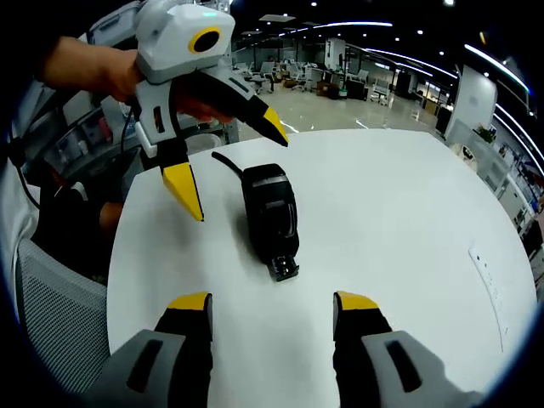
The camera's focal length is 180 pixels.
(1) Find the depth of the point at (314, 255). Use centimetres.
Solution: 20.1 cm
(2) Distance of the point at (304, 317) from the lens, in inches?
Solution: 6.1 in
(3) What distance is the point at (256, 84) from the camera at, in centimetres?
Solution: 362.4 cm
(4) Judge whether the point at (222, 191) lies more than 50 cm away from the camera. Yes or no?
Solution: No
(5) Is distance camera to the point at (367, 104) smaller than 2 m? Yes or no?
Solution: No
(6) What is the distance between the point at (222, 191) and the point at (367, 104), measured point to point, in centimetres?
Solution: 507.3 cm
